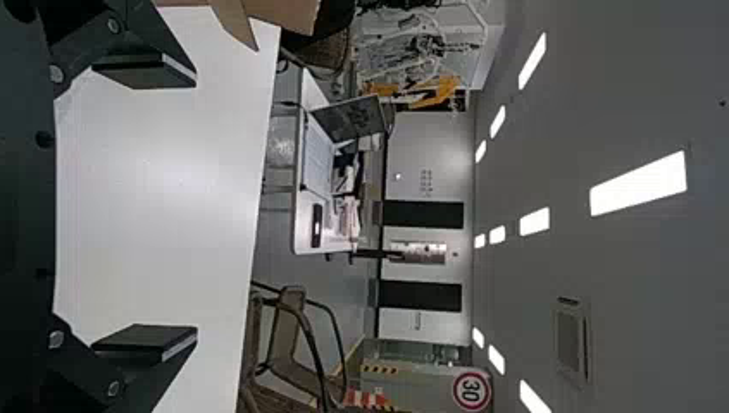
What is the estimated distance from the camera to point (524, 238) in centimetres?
564.9

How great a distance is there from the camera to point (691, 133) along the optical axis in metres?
2.246

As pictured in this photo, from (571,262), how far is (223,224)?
165.96 inches

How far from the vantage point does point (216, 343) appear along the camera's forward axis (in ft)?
1.687

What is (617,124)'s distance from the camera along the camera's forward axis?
3.111 m

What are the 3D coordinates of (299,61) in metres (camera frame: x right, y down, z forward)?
(-0.227, -0.507, 1.299)

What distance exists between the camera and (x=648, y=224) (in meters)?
2.632

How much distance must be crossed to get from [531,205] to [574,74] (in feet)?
6.496

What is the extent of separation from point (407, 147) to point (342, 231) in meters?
9.218

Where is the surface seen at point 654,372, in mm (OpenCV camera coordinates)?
(1979, 1138, 2513)

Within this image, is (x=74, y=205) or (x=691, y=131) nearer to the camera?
(x=74, y=205)

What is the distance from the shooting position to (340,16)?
4.433 feet

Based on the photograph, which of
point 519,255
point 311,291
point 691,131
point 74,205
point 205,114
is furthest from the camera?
point 519,255

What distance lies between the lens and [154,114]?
39.1 cm

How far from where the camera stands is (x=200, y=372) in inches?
18.90

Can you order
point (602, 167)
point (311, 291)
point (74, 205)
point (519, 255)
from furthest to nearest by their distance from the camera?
point (519, 255)
point (311, 291)
point (602, 167)
point (74, 205)

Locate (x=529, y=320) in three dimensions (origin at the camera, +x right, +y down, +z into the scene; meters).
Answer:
(2.326, 1.613, 5.209)

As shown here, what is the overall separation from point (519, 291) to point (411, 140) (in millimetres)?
6000

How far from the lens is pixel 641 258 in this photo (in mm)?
2693

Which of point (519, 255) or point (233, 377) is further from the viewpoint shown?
point (519, 255)

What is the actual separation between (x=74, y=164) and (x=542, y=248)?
5.267 meters

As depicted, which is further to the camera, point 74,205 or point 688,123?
point 688,123

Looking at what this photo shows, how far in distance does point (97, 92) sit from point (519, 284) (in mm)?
6240
